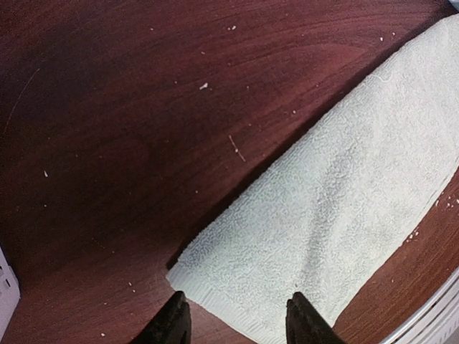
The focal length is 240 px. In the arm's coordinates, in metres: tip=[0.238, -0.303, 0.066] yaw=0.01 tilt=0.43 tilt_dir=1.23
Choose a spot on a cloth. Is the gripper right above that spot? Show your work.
Cloth: pixel (323, 218)
Where the gripper would land: (225, 262)
Offset right in the picture: about 0.066 m
Offset up in the picture: about 0.024 m
Picture right, in the arm's axes = (cos(yaw), sin(yaw)) = (cos(0.01), sin(0.01)) = (1.000, 0.010)
Picture up, in the arm's axes = (-sin(yaw), cos(yaw)) = (-0.010, 1.000)
Move = offset right * picture right + offset up * picture up = 0.066 * (1.000, 0.010) + 0.024 * (-0.010, 1.000) = (0.066, 0.025) m
Target = tip + move = (0.238, -0.303) + (0.066, 0.025) = (0.304, -0.278) m
Distance to move = sqrt(0.066^2 + 0.025^2) = 0.071 m
Lined up (within 0.02 m)? 0.071 >= 0.02, so no
